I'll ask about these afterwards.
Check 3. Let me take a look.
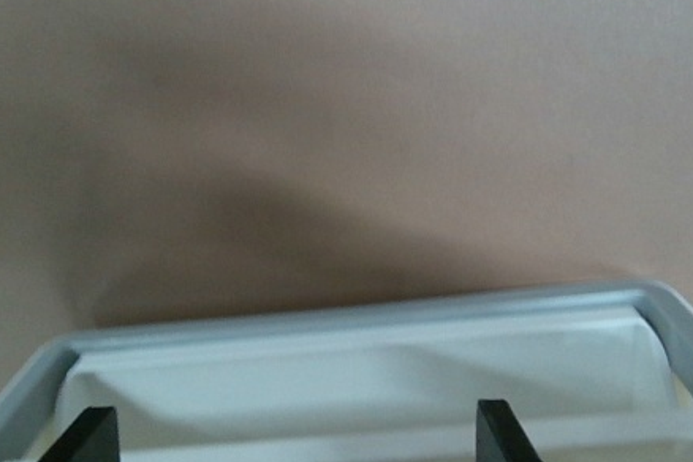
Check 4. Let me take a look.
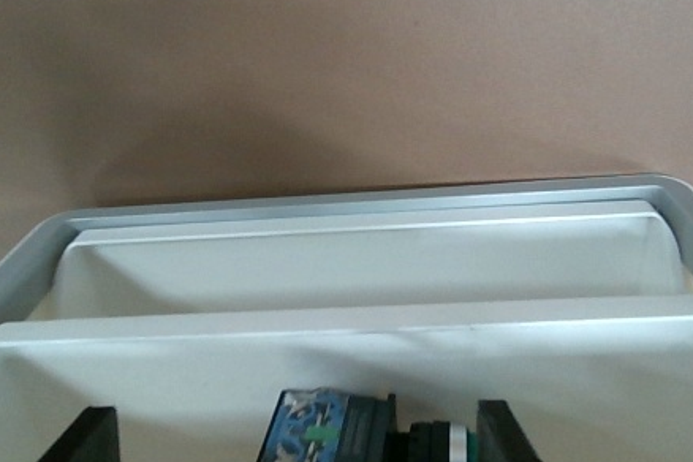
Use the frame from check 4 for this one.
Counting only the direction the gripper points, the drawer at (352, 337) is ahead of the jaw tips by thirty-four millimetres.
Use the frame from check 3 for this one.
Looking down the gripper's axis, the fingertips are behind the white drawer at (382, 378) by ninety-seven millimetres.
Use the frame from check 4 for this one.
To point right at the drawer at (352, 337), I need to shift fourteen millimetres right and ten millimetres up.
